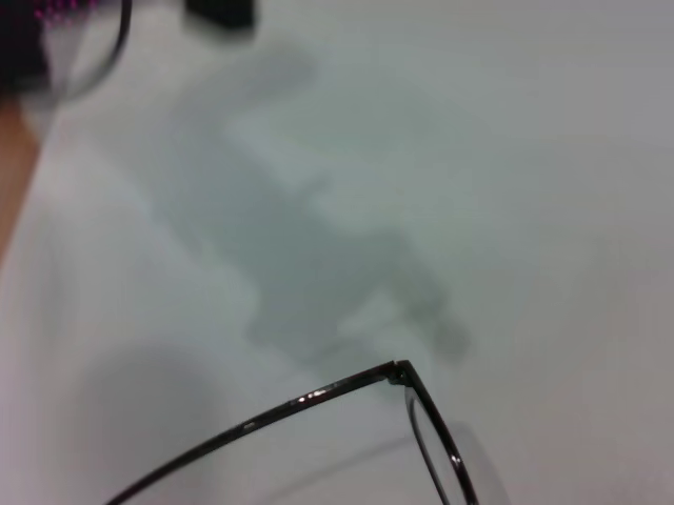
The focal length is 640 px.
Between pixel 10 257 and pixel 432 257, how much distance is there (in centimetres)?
22.6

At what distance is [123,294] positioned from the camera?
33.2 centimetres

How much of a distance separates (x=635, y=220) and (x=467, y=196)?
9.1 centimetres

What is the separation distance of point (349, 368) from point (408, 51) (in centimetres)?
24.0

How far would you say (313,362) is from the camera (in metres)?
0.306

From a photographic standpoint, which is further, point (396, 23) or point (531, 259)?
point (396, 23)

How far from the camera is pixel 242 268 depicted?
338mm

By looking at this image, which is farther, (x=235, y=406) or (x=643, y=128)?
(x=643, y=128)

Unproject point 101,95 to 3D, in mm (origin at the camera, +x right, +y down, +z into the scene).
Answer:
(-157, -103, 415)

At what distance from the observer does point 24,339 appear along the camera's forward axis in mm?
318

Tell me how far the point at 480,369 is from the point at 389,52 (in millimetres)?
238

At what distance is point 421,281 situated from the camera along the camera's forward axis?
332 millimetres

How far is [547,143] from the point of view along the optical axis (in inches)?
15.22

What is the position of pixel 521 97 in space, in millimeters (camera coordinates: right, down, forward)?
(114, -101, 410)

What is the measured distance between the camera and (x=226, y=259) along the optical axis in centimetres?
34.2

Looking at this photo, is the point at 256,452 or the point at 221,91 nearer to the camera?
the point at 256,452

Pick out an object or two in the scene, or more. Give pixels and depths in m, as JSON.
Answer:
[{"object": "white table", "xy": [526, 159], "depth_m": 0.379}]

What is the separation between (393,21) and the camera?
1.500ft
